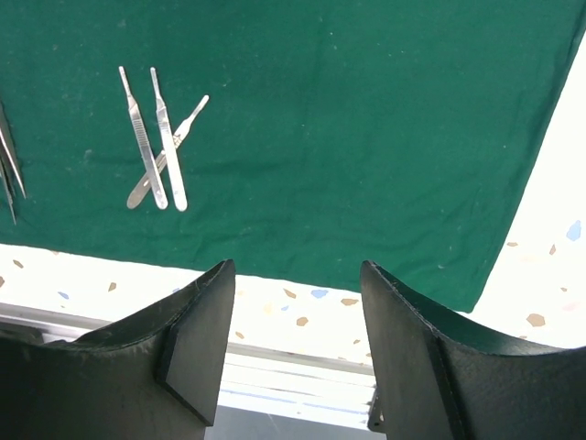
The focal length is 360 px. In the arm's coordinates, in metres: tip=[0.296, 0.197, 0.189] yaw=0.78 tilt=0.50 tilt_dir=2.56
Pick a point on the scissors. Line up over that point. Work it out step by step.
Scissors: at (9, 164)
Spot straight below the gripper: (322, 171)
Gap right in the image ≈ -0.296 m
Gap up in the image ≈ -0.002 m
Image right, in the arm's axes = (cos(yaw), sin(yaw)) = (cos(0.78), sin(0.78)) = (0.711, 0.703)
Image up, in the arm's axes = (-sin(yaw), cos(yaw)) = (-0.703, 0.711)
Move = gap right · image right + gap up · image up = -0.296 · (0.711, 0.703) + (-0.002) · (-0.703, 0.711) = (-0.209, -0.210) m
Target = tip + move = (0.296, 0.197) + (-0.209, -0.210) = (0.087, -0.013) m
Distance to move = √((-0.209)² + (-0.210)²) = 0.296 m
Lined up to begin with (within 0.02 m)? 0.296 ≥ 0.02, so no
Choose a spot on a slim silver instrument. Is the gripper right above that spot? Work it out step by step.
Slim silver instrument: at (147, 156)
Spot straight below the gripper: (322, 171)
Gap right in the image ≈ -0.156 m
Gap up in the image ≈ 0.009 m
Image right, in the arm's axes = (cos(yaw), sin(yaw)) = (cos(0.78), sin(0.78)) = (0.711, 0.703)
Image up, in the arm's axes = (-sin(yaw), cos(yaw)) = (-0.703, 0.711)
Move = gap right · image right + gap up · image up = -0.156 · (0.711, 0.703) + 0.009 · (-0.703, 0.711) = (-0.117, -0.103) m
Target = tip + move = (0.296, 0.197) + (-0.117, -0.103) = (0.179, 0.094) m
Distance to move = √((-0.117)² + (-0.103)²) = 0.156 m
Lined up (within 0.02 m)? 0.156 ≥ 0.02, so no
